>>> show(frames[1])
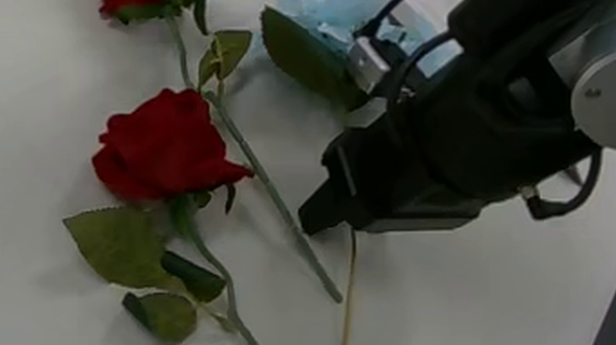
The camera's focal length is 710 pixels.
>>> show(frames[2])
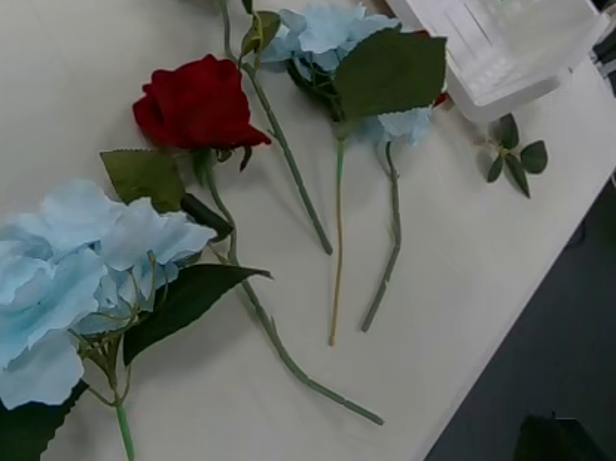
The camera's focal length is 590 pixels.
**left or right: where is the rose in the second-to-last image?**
Left.

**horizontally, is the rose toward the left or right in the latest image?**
Left.

